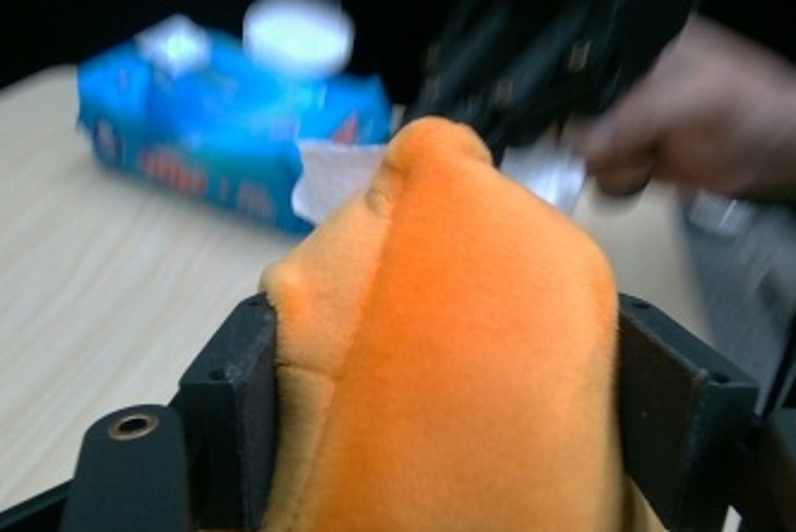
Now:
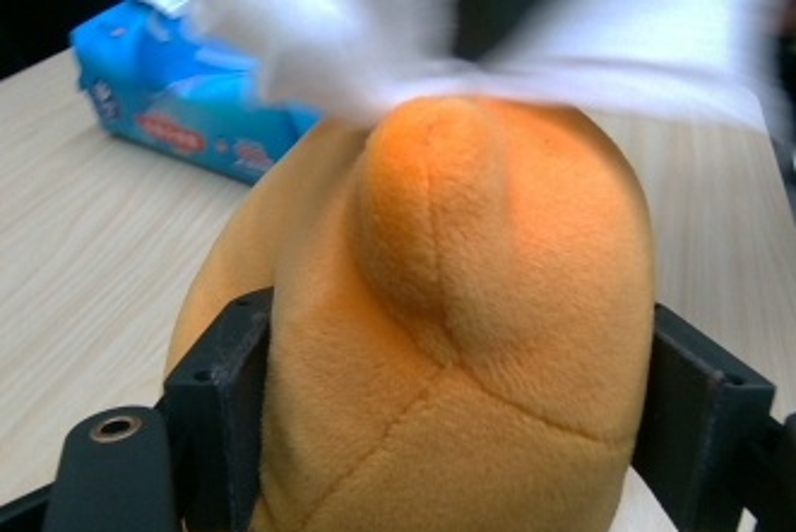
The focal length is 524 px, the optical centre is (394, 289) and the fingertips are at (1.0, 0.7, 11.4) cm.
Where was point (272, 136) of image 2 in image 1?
[272, 176]
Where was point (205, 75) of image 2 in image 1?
[211, 121]
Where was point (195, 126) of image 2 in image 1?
[198, 164]
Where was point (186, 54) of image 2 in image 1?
[192, 101]
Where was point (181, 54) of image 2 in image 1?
[187, 100]
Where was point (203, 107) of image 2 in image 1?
[207, 147]
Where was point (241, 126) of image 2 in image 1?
[243, 166]
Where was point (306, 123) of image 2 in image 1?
[299, 166]
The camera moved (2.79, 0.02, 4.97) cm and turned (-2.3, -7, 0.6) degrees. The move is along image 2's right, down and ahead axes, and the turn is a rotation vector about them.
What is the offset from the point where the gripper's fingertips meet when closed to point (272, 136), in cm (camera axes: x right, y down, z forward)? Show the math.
Match in image 1: (272, 176)
Lens distortion: small
Corrected for the turn = (272, 176) rotated by (2.3, 7, -0.6) degrees = (336, 157)
Disparity in x = 336 - 272 = 64 px
Pixels from centre = 336 - 394 = -58 px
Depth = (focal length × move right - pixels from centre × move ahead) / disparity = (524 × 2.79 - (-58) × 4.97) / 64 = (1461.96 - (-288.26)) / 64 = 1750.22 / 64 = 27.3 cm
Right of the camera = (x - centre x) × depth / focal length = (272 - 394) × 27.3 / 524 = -6.4 cm
Down from the camera = (y - centre y) × depth / focal length = (136 - 289) × 27.3 / 524 = -8.0 cm
Offset = (right, down, depth) - fingertips = (-6.4, -8.0, 27.3) - (1.0, 0.7, 11.4) = (-7.4, -8.7, 15.9) cm
Between the fingers? no
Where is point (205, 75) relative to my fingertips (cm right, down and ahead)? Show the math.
Match in image 1: (211, 121)
Lens distortion: small
Corrected for the turn = (211, 121) rotated by (2.3, 7, -0.6) degrees = (276, 105)
Disparity in x = 276 - 205 = 71 px
Pixels from centre = 276 - 394 = -118 px
Depth = (focal length × move right - pixels from centre × move ahead) / disparity = (524 × 2.79 - (-118) × 4.97) / 71 = (1461.96 - (-586.46)) / 71 = 2048.42 / 71 = 28.9 cm
Right of the camera = (x - centre x) × depth / focal length = (205 - 394) × 28.9 / 524 = -10.4 cm
Down from the camera = (y - centre y) × depth / focal length = (75 - 289) × 28.9 / 524 = -11.8 cm
Offset = (right, down, depth) - fingertips = (-10.4, -11.8, 28.9) - (1.0, 0.7, 11.4) = (-11.4, -12.5, 17.5) cm
Between the fingers? no
